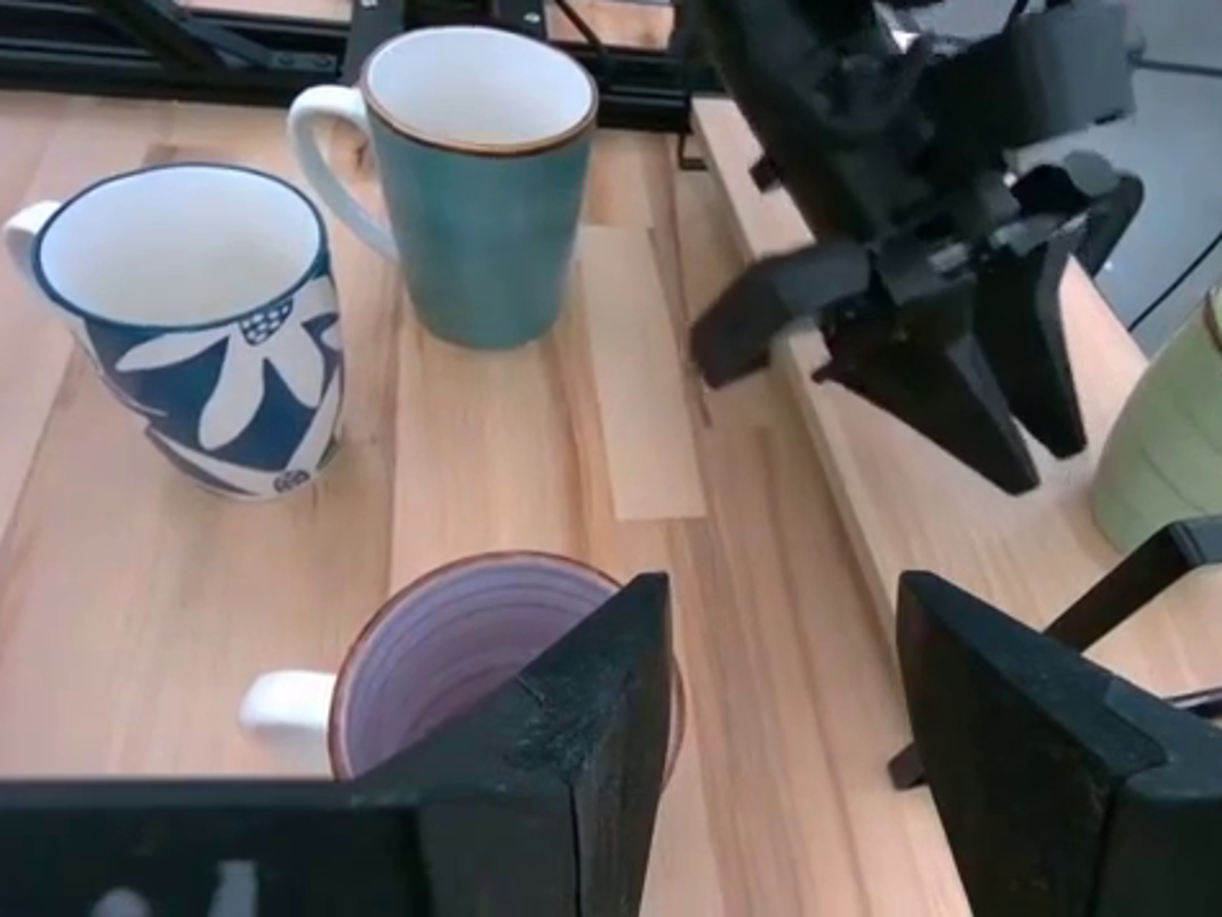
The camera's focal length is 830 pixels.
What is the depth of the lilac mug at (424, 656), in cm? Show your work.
Real span ≈ 9.2 cm
Endpoints: (275, 749), (576, 563)
Span in the image = sqrt((576 - 275)^2 + (749 - 563)^2) = 354 px
Depth = focal length * real span / span in the image = 830 * 9.2 / 354 = 21.6 cm
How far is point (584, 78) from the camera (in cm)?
35.8
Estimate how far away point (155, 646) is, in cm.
29.6
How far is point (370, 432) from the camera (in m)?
0.369
